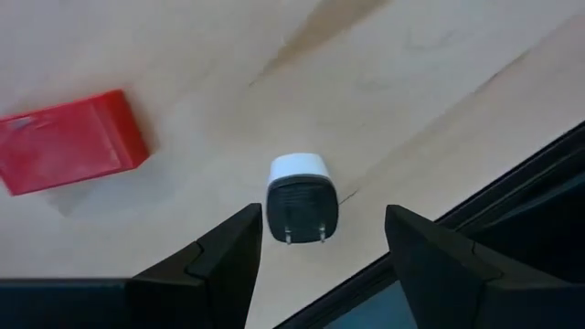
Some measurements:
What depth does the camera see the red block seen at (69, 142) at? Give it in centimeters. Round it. 12 centimeters, roughly.
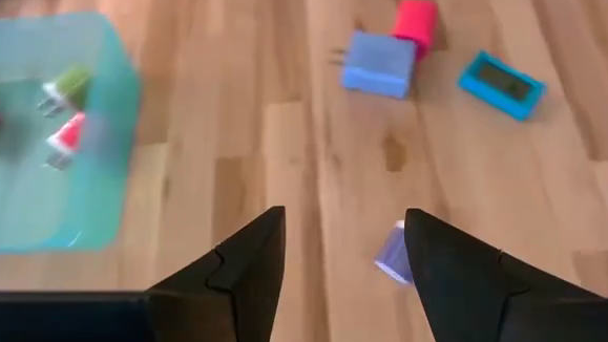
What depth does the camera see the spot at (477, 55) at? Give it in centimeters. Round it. 31 centimeters, roughly.
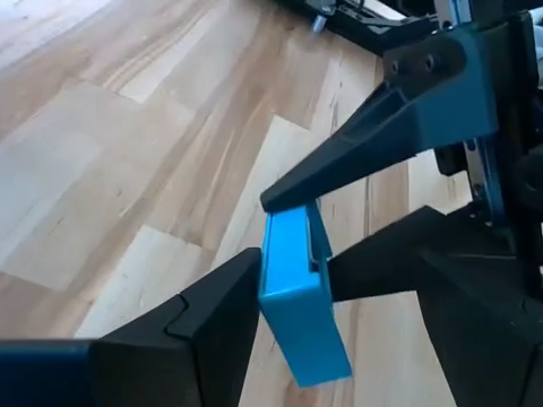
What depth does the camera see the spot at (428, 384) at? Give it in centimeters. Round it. 21 centimeters, roughly.
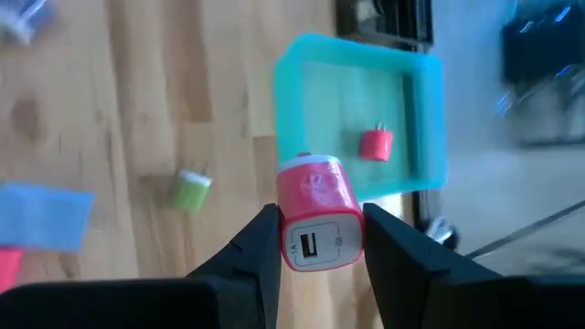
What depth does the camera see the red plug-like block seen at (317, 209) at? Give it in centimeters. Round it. 9 centimeters, roughly.
